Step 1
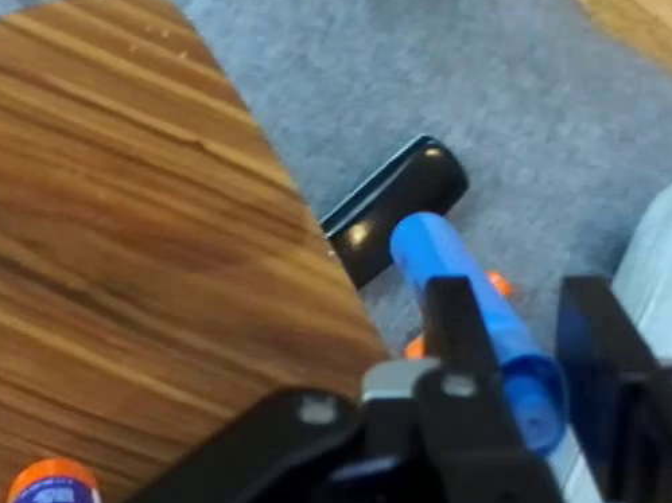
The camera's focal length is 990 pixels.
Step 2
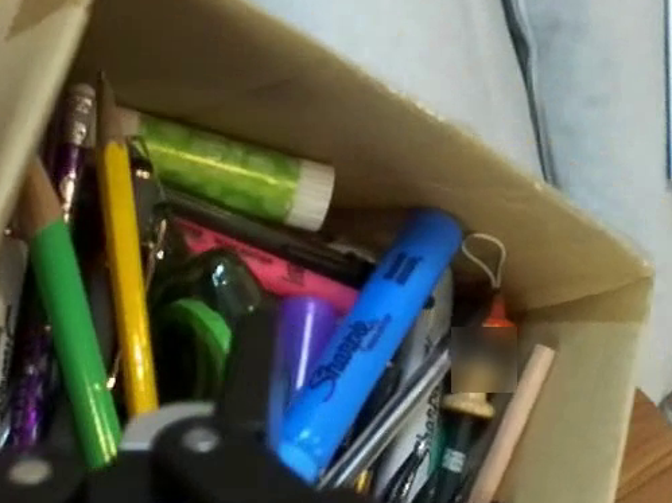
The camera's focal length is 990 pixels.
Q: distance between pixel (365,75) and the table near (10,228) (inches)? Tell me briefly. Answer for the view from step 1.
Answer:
approx 20.5 inches
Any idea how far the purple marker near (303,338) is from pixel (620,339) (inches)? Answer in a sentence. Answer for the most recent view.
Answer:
I'd say 4.1 inches.
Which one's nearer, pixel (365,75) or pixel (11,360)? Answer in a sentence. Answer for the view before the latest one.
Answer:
It's pixel (11,360).
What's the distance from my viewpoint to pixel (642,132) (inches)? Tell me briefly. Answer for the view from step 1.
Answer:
Estimated at 33.2 inches.
